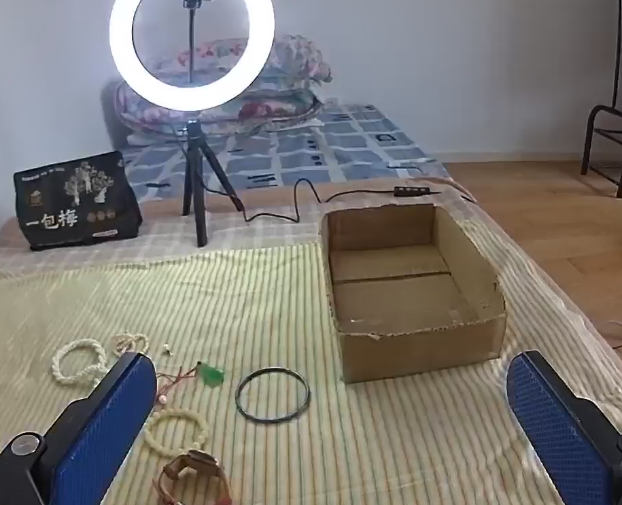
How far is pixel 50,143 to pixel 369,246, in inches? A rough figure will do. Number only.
35
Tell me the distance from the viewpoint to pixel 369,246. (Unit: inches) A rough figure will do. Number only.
23
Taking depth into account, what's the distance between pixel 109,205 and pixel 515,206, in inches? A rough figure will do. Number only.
54
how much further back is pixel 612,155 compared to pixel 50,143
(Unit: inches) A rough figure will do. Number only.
37
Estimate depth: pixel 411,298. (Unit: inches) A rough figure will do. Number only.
19
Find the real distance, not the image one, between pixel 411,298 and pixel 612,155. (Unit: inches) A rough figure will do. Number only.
85
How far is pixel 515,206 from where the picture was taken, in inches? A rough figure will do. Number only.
57
